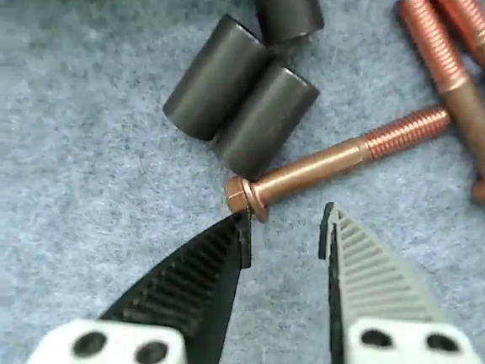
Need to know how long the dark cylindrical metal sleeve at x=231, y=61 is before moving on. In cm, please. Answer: About 3.2 centimeters.
